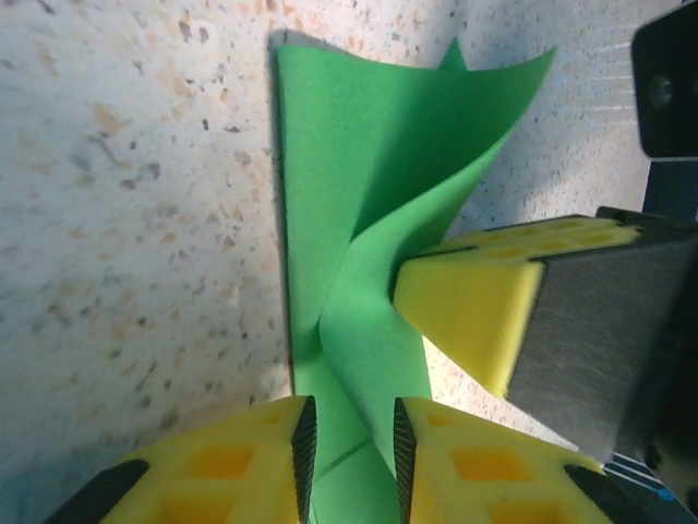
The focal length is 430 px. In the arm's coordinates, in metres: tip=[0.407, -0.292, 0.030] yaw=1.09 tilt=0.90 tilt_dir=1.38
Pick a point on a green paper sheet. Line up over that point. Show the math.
Green paper sheet: pixel (360, 164)
Going straight down, the gripper lands at: (303, 392)
Error right in the image ≈ 0.018 m
Error up in the image ≈ 0.054 m
Image right, in the arm's axes = (cos(yaw), sin(yaw)) = (cos(1.09), sin(1.09)) = (0.462, 0.887)
Image up, in the arm's axes = (-sin(yaw), cos(yaw)) = (-0.887, 0.462)
Move = error right * image right + error up * image up = 0.018 * (0.462, 0.887) + 0.054 * (-0.887, 0.462) = (-0.040, 0.041) m
Target = tip + move = (0.407, -0.292) + (-0.040, 0.041) = (0.367, -0.251) m
Length of the move = sqrt((-0.040)^2 + 0.041^2) = 0.057 m
Lined up before the move (within 0.02 m)? 0.057 >= 0.02, so no
